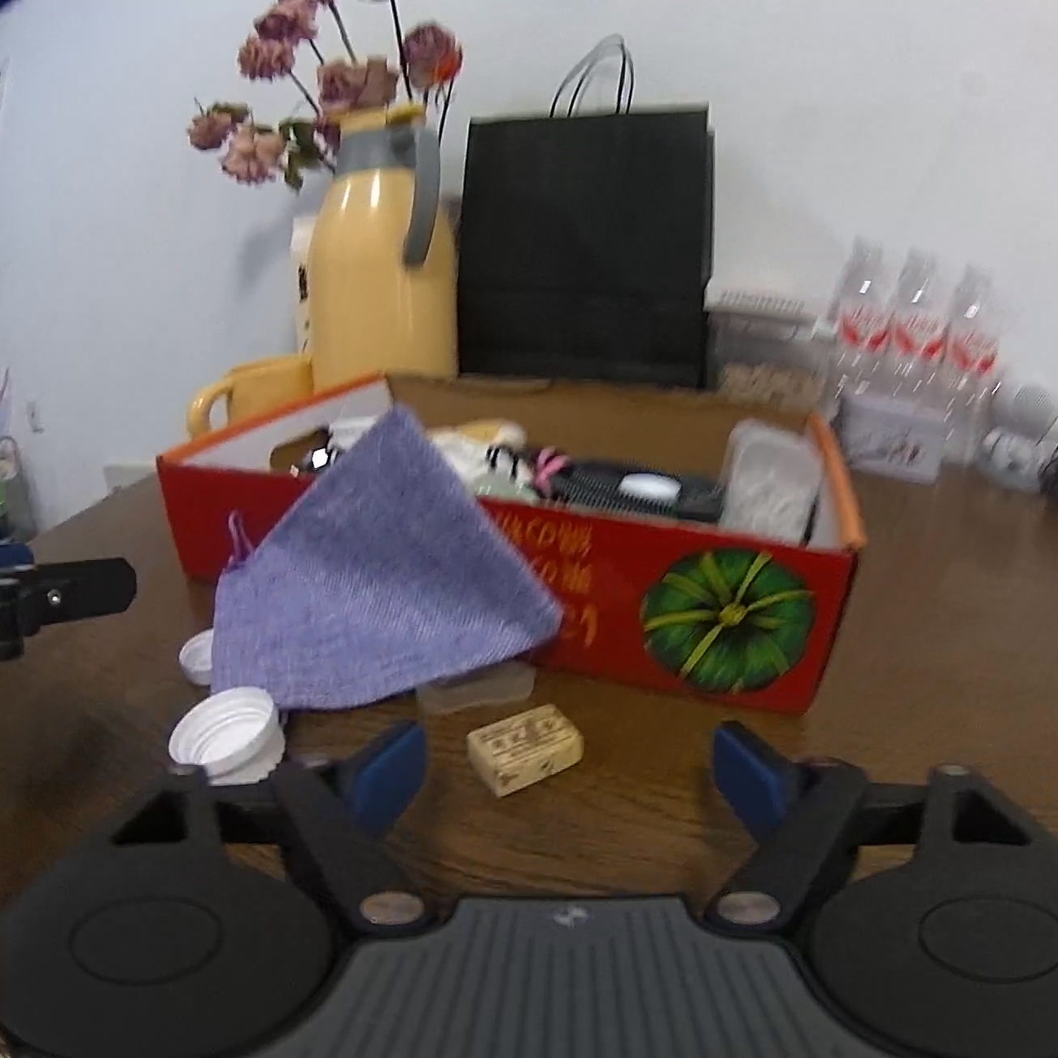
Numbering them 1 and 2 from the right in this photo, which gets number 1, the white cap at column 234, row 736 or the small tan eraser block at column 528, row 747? The small tan eraser block.
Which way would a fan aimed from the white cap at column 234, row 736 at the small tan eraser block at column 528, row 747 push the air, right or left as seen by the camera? Right.
